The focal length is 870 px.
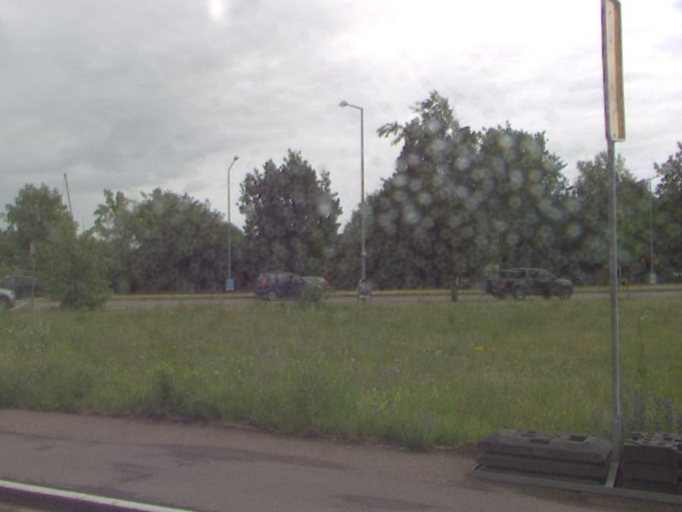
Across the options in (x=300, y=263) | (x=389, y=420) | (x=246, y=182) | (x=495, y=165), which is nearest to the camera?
(x=389, y=420)

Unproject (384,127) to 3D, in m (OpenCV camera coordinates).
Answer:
(2.19, -6.56, 46.88)

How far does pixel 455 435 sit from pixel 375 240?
65.6 m

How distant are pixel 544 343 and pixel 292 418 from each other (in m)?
11.9

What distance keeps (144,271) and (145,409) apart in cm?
6410

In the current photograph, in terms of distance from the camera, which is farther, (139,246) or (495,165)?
(139,246)

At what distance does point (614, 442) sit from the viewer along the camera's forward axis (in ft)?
21.4

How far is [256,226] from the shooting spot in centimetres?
7033

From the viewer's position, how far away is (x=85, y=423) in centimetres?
821

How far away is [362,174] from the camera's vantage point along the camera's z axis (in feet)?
144

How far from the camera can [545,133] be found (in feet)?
253

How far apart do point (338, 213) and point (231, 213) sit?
8.87 meters

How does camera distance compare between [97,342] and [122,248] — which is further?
[122,248]

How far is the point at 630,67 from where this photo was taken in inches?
244

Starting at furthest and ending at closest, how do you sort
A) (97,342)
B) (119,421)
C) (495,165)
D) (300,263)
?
(300,263), (495,165), (97,342), (119,421)

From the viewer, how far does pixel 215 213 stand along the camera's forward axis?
243 ft

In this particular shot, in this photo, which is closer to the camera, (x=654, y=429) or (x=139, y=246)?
(x=654, y=429)

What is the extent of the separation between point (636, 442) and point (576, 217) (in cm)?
7611

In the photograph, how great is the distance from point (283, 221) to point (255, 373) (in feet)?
187

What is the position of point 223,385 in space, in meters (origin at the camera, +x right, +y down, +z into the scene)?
(-1.26, 1.32, 9.14)

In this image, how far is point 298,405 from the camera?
8.06 m

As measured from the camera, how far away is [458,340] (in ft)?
65.2

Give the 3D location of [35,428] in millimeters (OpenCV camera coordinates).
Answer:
(-2943, 1588, 8099)
